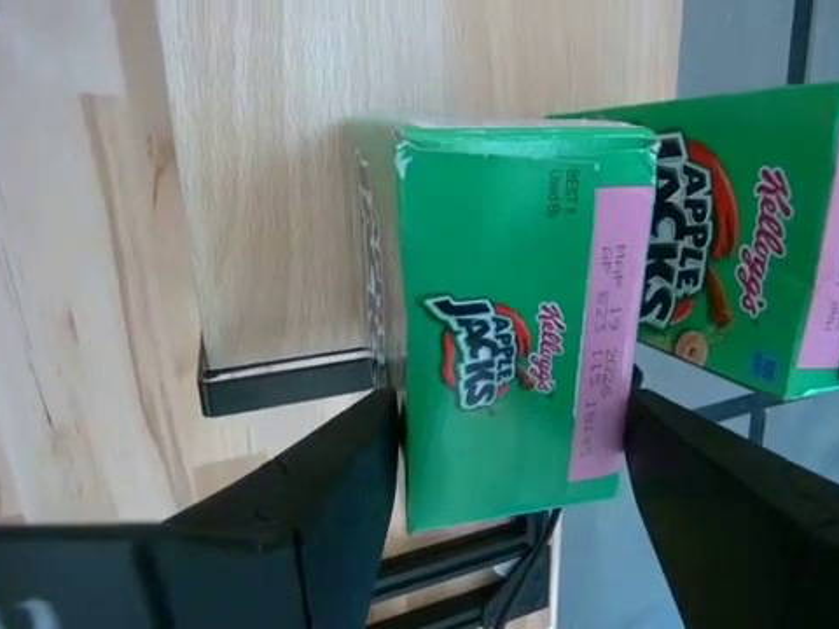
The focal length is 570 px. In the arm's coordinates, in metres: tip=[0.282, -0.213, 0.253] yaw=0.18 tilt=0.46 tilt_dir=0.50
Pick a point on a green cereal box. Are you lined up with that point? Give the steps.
Green cereal box: pixel (507, 315)
Where the gripper would land: (516, 413)
Gap right in the picture ≈ -0.009 m
Gap up in the picture ≈ 0.023 m
Picture right, in the arm's axes = (cos(yaw), sin(yaw)) = (cos(0.18), sin(0.18)) = (0.984, 0.179)
Picture up, in the arm's axes = (-sin(yaw), cos(yaw)) = (-0.179, 0.984)
Move = gap right × picture right + gap up × picture up = -0.009 × (0.984, 0.179) + 0.023 × (-0.179, 0.984) = (-0.013, 0.021) m
Target = tip + move = (0.282, -0.213) + (-0.013, 0.021) = (0.269, -0.192) m
Length of the move = √((-0.013)² + 0.021²) = 0.025 m
Lined up (within 0.02 m)? 0.025 ≥ 0.02, so no
